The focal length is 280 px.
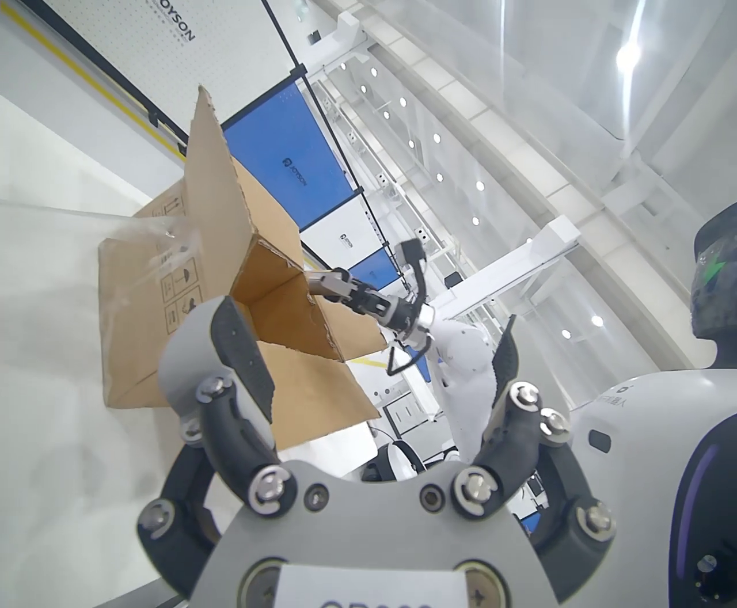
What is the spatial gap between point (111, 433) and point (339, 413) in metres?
0.246

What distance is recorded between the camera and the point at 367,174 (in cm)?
692.7

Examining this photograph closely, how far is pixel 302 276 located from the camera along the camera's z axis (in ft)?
2.016

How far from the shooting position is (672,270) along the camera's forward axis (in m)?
3.661

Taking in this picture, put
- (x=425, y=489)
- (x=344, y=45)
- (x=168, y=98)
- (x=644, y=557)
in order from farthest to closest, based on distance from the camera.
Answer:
(x=344, y=45) → (x=168, y=98) → (x=644, y=557) → (x=425, y=489)

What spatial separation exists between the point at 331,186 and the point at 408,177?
15.575 feet

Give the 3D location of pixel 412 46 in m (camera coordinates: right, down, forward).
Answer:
(0.865, -5.763, 5.844)

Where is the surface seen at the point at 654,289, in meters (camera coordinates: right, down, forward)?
(4.139, -0.216, 3.791)

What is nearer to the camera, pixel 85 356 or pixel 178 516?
pixel 178 516

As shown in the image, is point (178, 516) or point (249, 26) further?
point (249, 26)

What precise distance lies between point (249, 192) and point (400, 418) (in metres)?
3.055

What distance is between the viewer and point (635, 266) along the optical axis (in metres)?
3.931

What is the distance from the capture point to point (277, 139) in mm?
2491

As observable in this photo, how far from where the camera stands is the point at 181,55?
1706 mm

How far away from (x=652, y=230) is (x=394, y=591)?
5688 mm

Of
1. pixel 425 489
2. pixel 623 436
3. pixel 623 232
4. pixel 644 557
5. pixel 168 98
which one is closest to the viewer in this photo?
pixel 425 489

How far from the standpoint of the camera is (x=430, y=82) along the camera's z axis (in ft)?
18.396

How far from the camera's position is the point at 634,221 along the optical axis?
3.897 meters

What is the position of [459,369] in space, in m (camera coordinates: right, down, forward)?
(0.135, 0.101, 0.427)

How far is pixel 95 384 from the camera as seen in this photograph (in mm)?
280

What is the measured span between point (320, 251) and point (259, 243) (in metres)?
3.823

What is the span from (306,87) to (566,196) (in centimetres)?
439.2

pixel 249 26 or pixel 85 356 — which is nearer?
pixel 85 356
